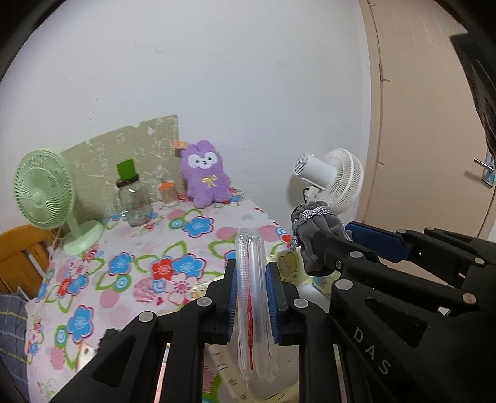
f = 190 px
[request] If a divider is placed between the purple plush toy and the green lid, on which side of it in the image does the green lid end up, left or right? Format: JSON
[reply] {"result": "left"}
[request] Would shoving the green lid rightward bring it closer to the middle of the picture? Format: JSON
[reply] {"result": "yes"}
